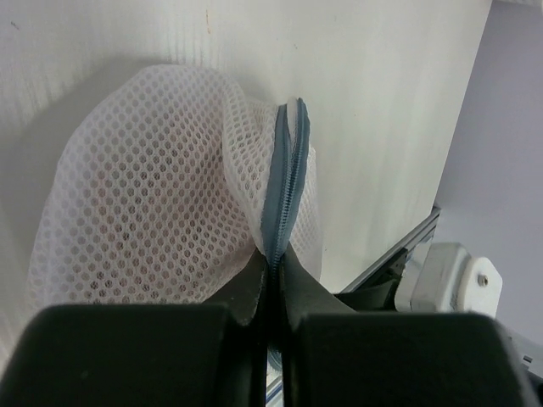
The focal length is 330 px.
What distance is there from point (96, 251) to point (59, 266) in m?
0.01

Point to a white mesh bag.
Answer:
(110, 237)

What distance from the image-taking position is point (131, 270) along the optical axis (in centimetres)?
14.2

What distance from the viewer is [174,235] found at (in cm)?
15.4

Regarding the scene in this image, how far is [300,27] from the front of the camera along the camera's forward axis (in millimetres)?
225

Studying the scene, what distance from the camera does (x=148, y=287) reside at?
145 mm

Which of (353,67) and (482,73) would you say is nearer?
(353,67)

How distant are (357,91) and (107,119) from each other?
236mm

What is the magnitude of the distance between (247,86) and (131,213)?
4.30 inches

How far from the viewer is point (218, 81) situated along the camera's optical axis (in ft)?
0.57

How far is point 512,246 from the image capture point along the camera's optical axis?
0.69 m

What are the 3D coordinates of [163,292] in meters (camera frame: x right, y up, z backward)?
(-0.050, -0.039, -0.147)

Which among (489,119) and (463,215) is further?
(463,215)

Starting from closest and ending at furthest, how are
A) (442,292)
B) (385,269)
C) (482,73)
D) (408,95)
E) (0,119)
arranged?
(0,119) → (442,292) → (408,95) → (385,269) → (482,73)

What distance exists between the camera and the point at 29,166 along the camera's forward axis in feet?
0.44

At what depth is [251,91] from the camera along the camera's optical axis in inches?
8.30

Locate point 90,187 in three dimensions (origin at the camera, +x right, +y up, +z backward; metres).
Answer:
(-0.075, 0.007, -0.134)

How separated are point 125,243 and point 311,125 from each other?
0.590 feet
